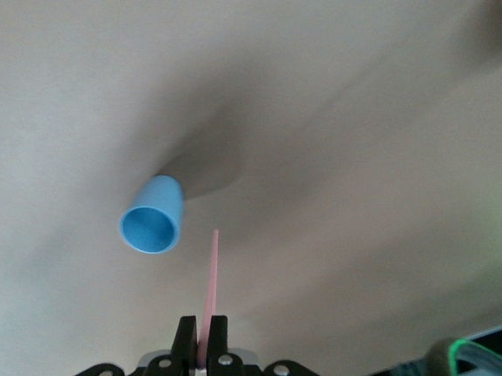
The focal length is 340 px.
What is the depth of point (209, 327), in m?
0.158
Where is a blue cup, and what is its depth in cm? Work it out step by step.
Pixel: (151, 221)
Edge pixels: (146, 253), (156, 175)
Apparent size = sqrt((156 - 146)^2 + (253 - 175)^2) = 79 px
Physical size ≈ 11.5 cm
Depth = focal length * physical size / apparent size = 340 * 11.5 / 79 = 49.5 cm
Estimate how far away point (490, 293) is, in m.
0.621
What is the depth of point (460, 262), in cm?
57.9
